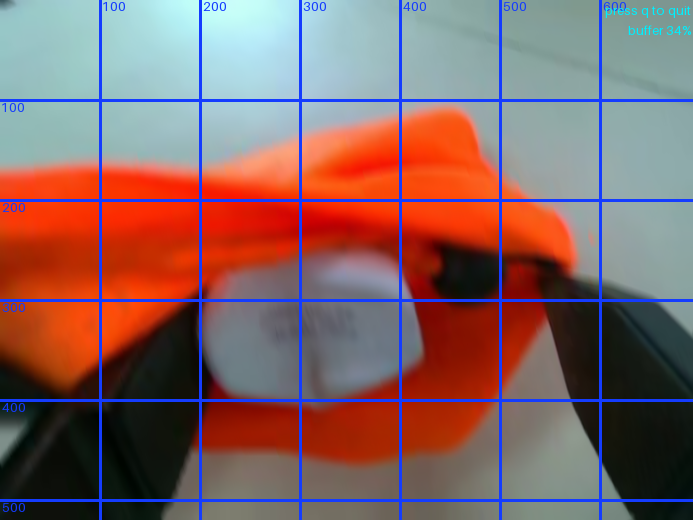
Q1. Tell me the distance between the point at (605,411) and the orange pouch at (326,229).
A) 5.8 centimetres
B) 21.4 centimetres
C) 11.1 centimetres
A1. A

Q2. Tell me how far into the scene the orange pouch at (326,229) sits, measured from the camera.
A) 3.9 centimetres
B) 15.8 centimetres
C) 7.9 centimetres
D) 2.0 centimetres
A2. C

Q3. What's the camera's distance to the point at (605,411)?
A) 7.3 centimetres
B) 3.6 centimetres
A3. A

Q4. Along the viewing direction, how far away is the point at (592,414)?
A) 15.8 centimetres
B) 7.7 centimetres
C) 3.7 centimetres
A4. B

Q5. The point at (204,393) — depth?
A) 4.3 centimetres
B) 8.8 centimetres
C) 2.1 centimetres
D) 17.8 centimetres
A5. B

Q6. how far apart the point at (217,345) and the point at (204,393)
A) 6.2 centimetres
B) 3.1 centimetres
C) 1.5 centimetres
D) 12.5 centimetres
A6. C

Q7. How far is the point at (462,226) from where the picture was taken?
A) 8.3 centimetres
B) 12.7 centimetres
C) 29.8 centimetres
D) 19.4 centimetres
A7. A

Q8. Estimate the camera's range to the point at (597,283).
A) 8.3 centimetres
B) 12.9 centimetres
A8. A

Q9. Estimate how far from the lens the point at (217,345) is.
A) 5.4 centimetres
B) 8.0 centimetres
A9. B

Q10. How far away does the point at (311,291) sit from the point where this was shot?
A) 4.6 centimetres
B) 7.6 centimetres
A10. B

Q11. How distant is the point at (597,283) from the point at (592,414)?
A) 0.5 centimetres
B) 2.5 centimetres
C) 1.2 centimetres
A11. B

